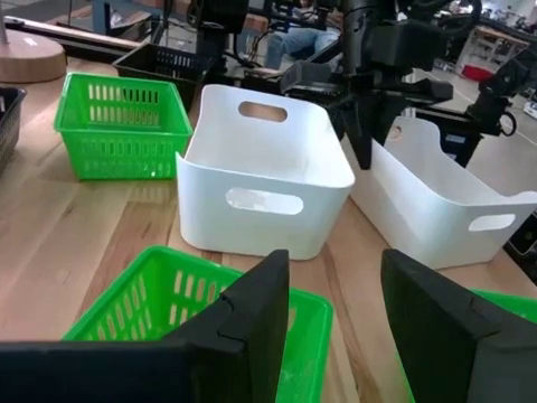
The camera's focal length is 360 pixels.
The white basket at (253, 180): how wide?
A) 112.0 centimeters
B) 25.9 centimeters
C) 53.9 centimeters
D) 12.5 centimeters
D
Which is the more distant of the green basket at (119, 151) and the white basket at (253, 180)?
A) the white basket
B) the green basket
B
